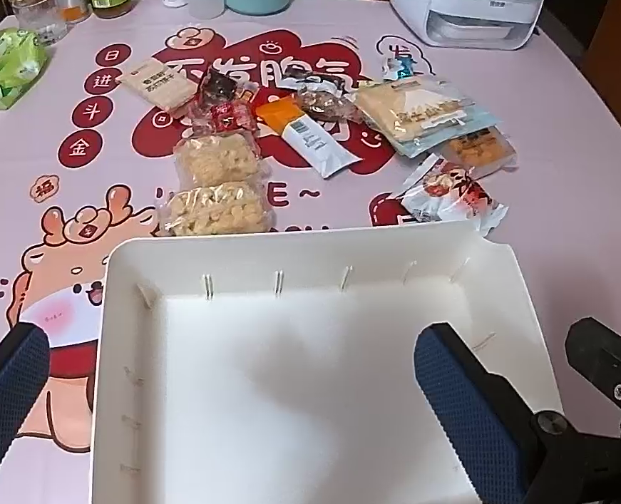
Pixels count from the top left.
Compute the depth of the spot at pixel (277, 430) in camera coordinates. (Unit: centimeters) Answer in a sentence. The spot at pixel (277, 430) has a depth from the camera of 32 centimeters.
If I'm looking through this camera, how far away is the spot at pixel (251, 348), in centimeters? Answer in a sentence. Seen from the camera, the spot at pixel (251, 348) lies at a depth of 35 centimeters.
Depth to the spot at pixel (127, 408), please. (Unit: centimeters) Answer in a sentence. In this image, the depth of the spot at pixel (127, 408) is roughly 29 centimeters.
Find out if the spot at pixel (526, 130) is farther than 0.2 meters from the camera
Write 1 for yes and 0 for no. 1
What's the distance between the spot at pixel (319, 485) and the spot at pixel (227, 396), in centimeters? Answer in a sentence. The actual distance between the spot at pixel (319, 485) and the spot at pixel (227, 396) is close to 10 centimeters.
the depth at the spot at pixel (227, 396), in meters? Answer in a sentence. Seen from the camera, the spot at pixel (227, 396) lies at a depth of 0.33 meters.
